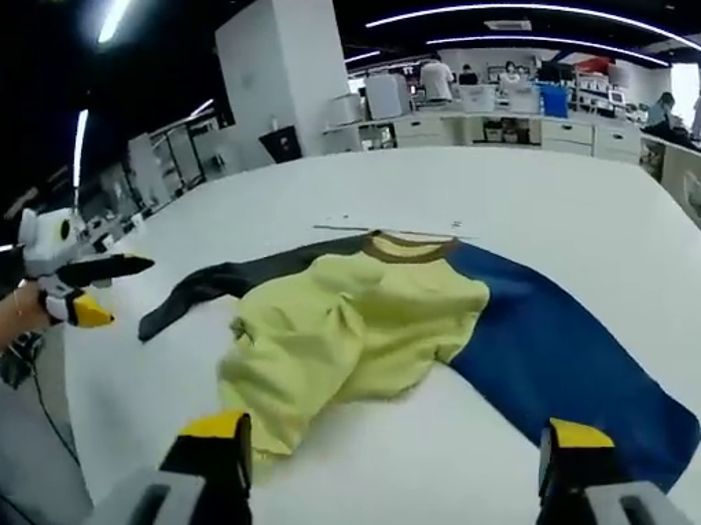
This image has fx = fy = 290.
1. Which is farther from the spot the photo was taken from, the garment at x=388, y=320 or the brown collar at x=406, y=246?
the brown collar
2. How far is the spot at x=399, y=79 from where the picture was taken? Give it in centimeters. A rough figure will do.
about 202 cm
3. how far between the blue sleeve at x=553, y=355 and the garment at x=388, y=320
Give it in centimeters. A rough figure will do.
about 15 cm
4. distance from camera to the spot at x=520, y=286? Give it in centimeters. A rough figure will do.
about 26 cm
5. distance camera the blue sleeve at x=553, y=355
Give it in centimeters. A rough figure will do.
about 19 cm
